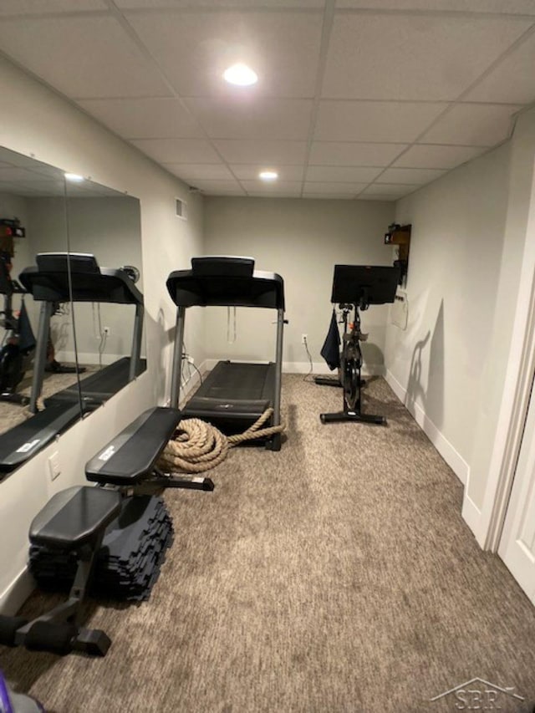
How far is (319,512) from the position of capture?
7.48ft

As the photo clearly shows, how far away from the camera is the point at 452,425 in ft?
9.20

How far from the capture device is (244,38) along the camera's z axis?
1.25 m

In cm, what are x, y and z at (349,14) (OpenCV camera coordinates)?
(25, -105, 111)

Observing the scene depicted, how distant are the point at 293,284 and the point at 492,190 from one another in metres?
2.76

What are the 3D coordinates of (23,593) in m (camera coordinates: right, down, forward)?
(-1.11, 1.08, 1.65)

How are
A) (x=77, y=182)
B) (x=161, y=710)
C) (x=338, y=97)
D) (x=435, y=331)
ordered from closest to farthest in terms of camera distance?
(x=161, y=710) → (x=338, y=97) → (x=77, y=182) → (x=435, y=331)

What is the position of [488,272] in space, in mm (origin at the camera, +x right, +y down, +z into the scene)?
(1440, -544, 2352)

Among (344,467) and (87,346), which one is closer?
(87,346)

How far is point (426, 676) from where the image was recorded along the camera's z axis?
1381 millimetres

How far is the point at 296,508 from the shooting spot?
2.32 m

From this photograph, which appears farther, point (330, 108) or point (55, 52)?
point (330, 108)

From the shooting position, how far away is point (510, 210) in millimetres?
1779

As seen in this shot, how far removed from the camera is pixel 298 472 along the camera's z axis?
2721 millimetres

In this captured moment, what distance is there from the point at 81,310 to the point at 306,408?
2.46m

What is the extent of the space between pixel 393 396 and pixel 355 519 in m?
2.32

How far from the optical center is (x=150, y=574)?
1728mm

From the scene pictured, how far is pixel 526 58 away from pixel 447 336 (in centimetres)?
195

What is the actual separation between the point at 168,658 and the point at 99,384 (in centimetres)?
158

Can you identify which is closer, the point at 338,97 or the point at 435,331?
the point at 338,97

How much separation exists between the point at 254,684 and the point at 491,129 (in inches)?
113

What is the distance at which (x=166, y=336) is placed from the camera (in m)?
3.50

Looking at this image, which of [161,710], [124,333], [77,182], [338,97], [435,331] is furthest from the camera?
[435,331]
